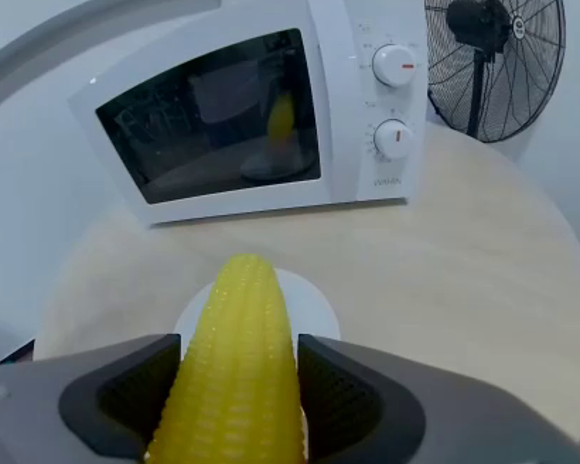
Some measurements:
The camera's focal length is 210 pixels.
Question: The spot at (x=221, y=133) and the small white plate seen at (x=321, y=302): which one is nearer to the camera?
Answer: The small white plate seen at (x=321, y=302)

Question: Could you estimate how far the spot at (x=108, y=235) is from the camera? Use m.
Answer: 0.345 m

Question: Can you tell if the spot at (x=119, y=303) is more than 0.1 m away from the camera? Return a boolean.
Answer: True

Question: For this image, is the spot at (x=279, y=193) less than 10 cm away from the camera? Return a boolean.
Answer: False

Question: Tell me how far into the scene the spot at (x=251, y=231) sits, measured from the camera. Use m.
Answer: 0.294 m

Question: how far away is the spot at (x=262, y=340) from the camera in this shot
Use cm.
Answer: 7.9 cm

